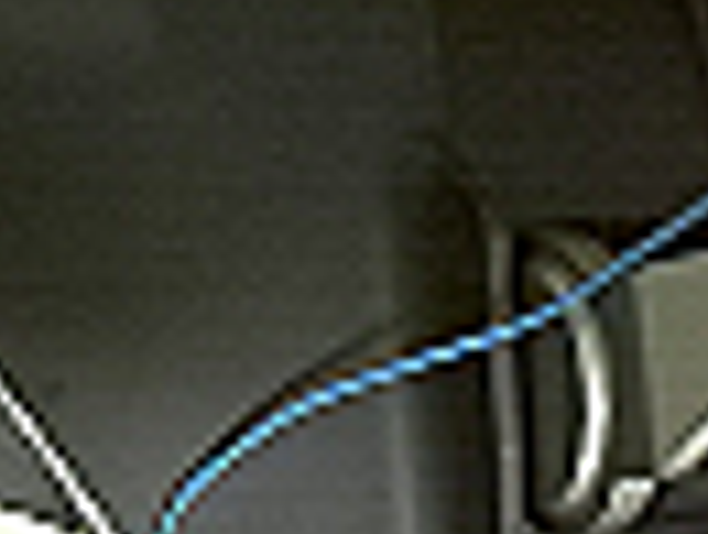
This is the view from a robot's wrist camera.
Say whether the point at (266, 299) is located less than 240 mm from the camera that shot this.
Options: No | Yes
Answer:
No
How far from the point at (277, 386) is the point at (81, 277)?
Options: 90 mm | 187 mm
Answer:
90 mm
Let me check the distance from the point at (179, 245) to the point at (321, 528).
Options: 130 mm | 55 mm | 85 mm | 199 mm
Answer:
130 mm
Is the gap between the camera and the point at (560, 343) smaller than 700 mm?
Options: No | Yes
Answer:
Yes
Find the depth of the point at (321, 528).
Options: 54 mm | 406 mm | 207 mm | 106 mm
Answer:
406 mm
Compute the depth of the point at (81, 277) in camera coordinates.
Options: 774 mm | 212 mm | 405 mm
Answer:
405 mm
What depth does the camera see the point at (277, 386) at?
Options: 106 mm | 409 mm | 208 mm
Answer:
409 mm
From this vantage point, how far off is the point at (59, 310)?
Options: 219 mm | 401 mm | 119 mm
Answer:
401 mm
